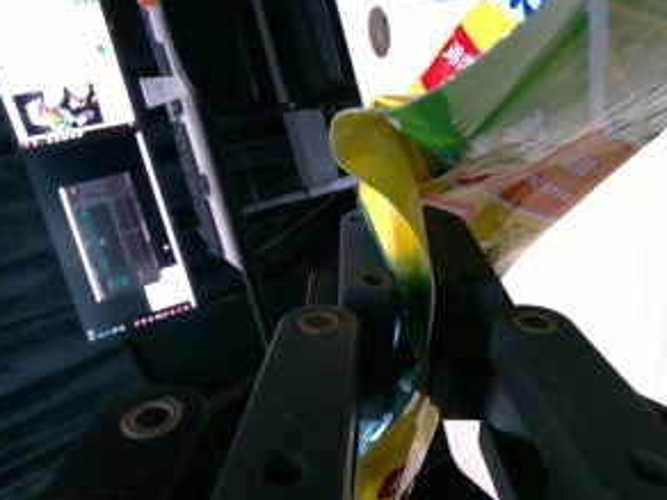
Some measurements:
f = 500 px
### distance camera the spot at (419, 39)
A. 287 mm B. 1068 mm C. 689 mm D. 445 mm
D.

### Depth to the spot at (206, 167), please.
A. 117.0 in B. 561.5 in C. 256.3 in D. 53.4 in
D.

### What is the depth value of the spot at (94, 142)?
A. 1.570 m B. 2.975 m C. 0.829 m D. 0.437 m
A.

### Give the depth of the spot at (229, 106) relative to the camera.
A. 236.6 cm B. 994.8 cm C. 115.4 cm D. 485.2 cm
C.

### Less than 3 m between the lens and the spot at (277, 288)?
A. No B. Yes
B.

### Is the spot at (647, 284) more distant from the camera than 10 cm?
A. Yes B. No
A.

